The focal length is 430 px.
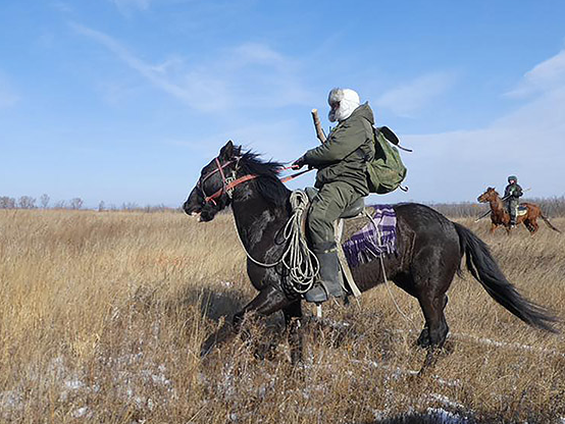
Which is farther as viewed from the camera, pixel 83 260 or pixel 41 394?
pixel 83 260

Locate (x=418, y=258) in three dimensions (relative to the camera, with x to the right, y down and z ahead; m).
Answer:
(1.41, 0.48, 4.68)

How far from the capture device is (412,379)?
13.9ft

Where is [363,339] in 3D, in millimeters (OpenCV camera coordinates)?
(939, 1496, 5277)

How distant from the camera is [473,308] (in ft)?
22.5

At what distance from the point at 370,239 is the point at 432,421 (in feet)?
5.50

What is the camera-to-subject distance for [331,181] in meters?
4.55

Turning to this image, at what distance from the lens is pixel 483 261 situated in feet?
16.0

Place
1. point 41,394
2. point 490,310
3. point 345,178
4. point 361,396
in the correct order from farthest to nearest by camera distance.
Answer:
1. point 490,310
2. point 345,178
3. point 361,396
4. point 41,394

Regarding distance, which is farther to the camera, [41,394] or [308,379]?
[308,379]

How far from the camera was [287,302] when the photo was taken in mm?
4438

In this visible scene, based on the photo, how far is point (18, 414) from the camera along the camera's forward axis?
2.98 metres

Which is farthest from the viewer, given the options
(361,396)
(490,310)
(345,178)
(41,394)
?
(490,310)

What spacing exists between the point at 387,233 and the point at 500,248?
894 centimetres

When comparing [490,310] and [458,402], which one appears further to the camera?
[490,310]

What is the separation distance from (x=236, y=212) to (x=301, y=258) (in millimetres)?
929

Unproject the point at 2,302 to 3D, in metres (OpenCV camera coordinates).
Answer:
(-3.21, 1.04, 4.82)

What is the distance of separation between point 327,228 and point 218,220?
659 inches

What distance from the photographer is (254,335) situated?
4226 millimetres

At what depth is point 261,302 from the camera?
14.1ft

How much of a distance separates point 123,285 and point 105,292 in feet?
1.53

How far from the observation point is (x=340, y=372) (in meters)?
3.86

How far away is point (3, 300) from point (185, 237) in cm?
715
